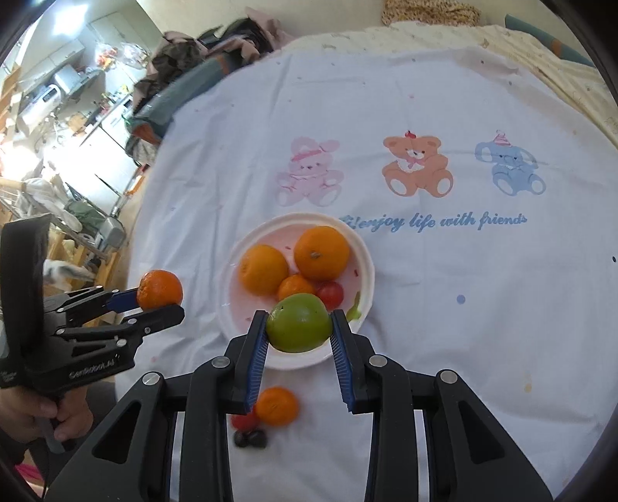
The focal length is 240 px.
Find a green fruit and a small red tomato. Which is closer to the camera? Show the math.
Green fruit: pixel (299, 323), depth ≈ 10.8 cm
Small red tomato: pixel (331, 292), depth ≈ 25.1 cm
Comparison: 10.8 < 25.1
Closer to the camera: green fruit
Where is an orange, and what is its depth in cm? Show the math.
Position in the image: (320, 251)
Edges: (294, 253), (349, 253)
Size in the image = 349 − 294 = 55 px
Real size ≈ 6.1 cm
Depth = focal length × real size / size in the image = 240 × 6.1 / 55 = 26.6 cm
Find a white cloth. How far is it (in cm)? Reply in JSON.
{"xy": [492, 311], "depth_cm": 18.2}
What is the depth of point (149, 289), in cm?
16.4
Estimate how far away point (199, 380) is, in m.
0.065
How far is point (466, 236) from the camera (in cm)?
22.9
